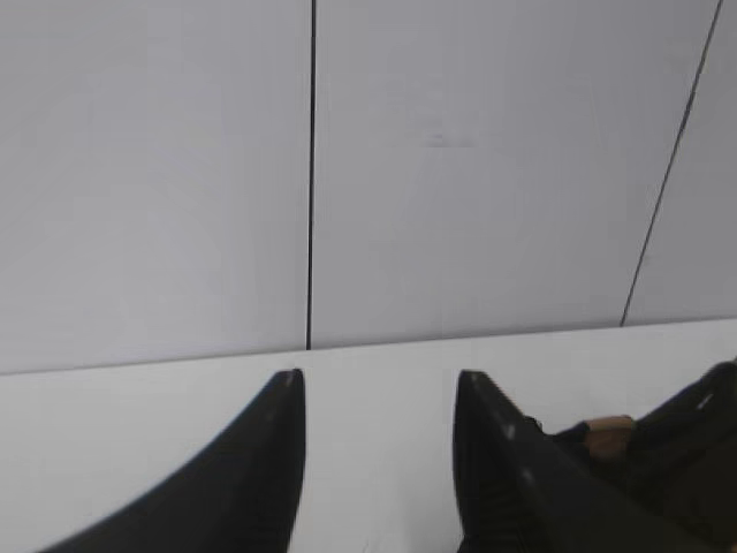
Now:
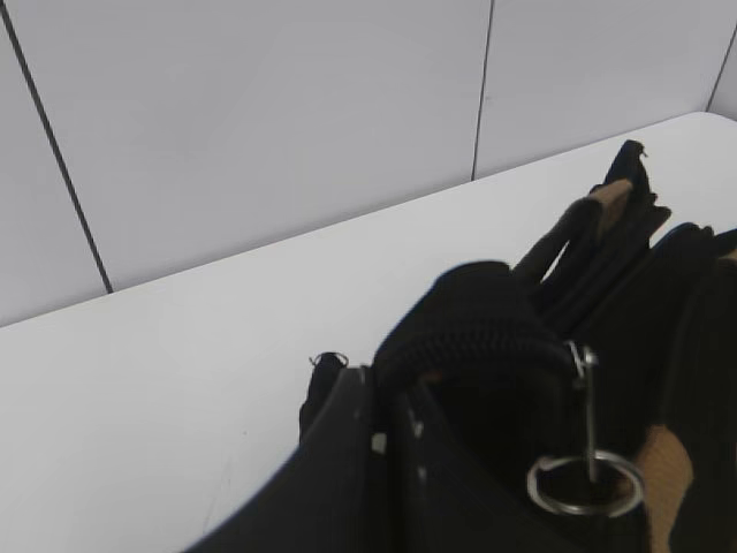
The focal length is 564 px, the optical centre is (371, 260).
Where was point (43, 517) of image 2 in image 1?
hidden
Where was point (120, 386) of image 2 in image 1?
[313, 421]
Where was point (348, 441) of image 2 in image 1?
on the gripper
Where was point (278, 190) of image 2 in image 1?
[453, 298]
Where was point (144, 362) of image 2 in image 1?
[331, 408]
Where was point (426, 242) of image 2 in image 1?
[572, 370]
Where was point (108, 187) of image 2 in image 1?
[335, 271]
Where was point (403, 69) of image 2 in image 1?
[577, 223]
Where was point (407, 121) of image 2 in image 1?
[571, 264]
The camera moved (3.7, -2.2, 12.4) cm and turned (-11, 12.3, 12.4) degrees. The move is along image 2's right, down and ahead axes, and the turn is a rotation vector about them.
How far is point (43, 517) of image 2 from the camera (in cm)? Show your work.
Match in image 1: hidden, so can't triangulate
Depth ~ 34.6 cm
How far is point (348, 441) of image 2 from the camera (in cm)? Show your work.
Match in image 1: it moves with the camera, so can't triangulate
Depth ~ 8.7 cm
